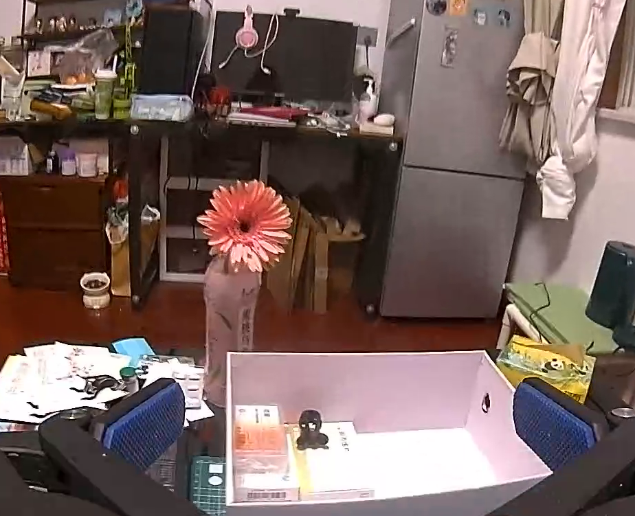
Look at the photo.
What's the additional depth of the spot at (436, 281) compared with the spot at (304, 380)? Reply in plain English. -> The difference in camera distance, the spot at (436, 281) minus the spot at (304, 380), is 55.7 inches.
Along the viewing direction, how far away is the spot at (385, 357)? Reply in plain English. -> The spot at (385, 357) has a depth from the camera of 21.0 inches.
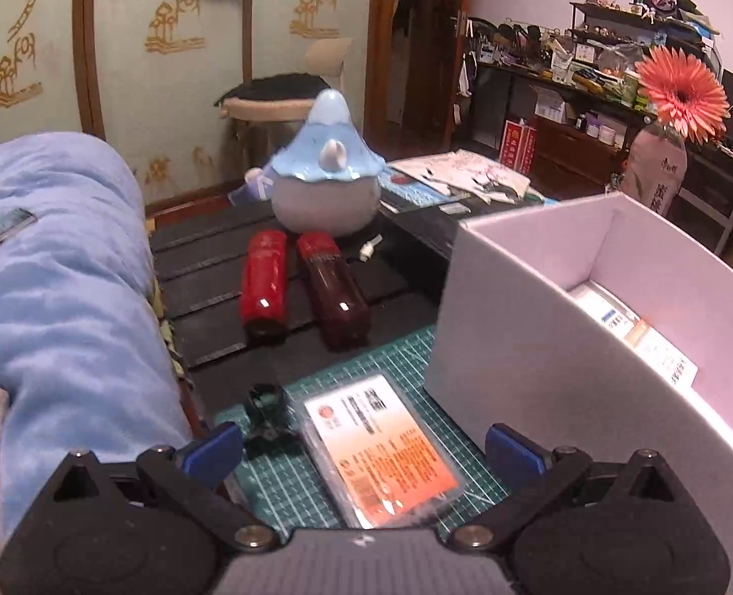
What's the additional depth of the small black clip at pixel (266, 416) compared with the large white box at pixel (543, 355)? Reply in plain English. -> The difference in camera distance, the small black clip at pixel (266, 416) minus the large white box at pixel (543, 355), is 1.5 inches.
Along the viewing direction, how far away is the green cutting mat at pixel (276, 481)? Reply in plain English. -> The green cutting mat at pixel (276, 481) has a depth from the camera of 6.8 inches.
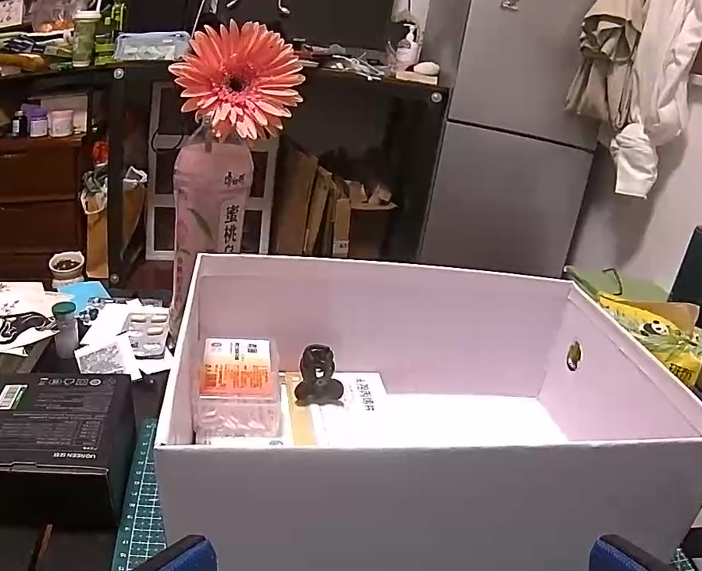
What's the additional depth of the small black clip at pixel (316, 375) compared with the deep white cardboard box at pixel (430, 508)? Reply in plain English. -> The difference in camera distance, the small black clip at pixel (316, 375) minus the deep white cardboard box at pixel (430, 508), is 6.5 inches.
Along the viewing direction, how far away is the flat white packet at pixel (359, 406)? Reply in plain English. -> The flat white packet at pixel (359, 406) has a depth from the camera of 15.8 inches.
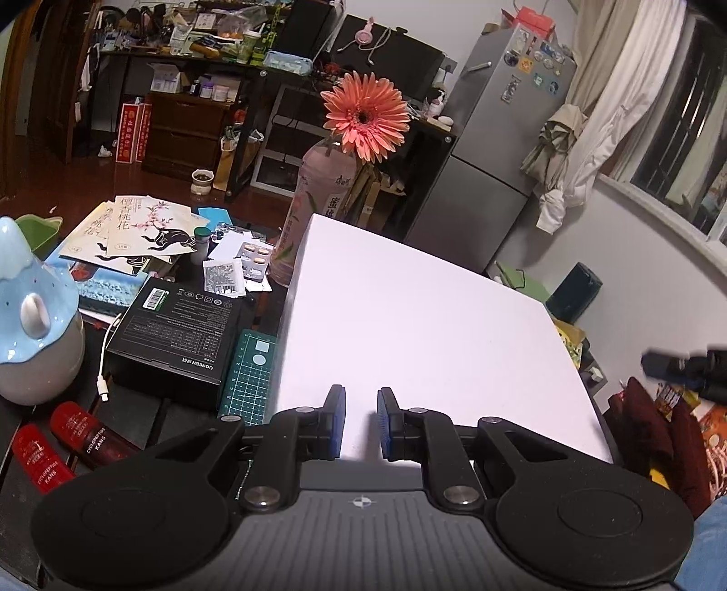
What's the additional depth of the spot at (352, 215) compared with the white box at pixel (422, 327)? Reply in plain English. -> The difference in camera distance, the spot at (352, 215) minus the white box at pixel (422, 327), is 58.6 inches.
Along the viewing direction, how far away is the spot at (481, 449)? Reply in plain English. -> The spot at (481, 449) has a depth from the camera of 3.5 inches.
